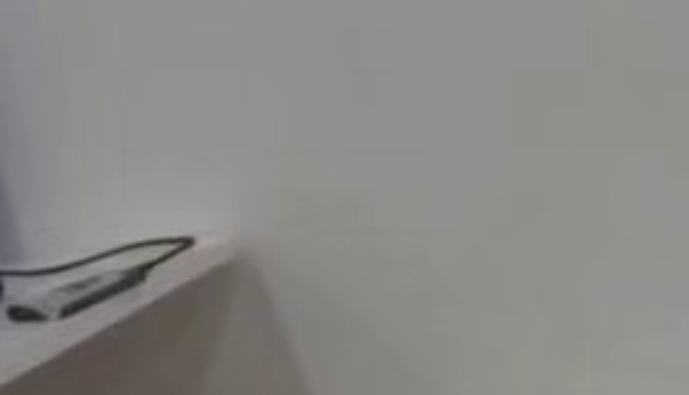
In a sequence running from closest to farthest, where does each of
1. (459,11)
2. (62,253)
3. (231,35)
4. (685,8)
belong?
(685,8)
(459,11)
(231,35)
(62,253)

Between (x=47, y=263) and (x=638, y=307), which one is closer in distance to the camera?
(x=638, y=307)

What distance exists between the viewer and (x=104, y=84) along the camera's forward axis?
0.736 m

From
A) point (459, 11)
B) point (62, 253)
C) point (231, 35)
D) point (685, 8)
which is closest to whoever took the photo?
point (685, 8)

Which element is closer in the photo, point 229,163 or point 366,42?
point 366,42

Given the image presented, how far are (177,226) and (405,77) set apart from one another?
9.39 inches

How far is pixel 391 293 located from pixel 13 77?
0.366 meters

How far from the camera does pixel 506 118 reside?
636 millimetres

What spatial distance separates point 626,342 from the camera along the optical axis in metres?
0.630

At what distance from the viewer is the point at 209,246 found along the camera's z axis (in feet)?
2.221

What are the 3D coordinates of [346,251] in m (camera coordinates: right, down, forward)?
(0.004, 0.046, 0.694)

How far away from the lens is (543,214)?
2.091 feet

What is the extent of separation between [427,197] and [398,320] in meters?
0.109

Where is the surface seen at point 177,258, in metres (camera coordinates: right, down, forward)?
(-0.118, 0.047, 0.627)

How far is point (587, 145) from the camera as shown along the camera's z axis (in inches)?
24.39

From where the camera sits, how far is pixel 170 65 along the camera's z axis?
0.715 metres

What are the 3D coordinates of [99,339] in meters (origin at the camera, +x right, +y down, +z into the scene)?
(-0.217, 0.131, 0.779)

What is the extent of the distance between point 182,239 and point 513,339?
0.931 feet

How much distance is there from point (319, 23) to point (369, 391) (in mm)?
310

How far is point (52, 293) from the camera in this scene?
55.2cm

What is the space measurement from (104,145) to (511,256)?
358 mm

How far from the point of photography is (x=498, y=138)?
640mm

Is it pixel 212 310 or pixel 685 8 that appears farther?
pixel 212 310
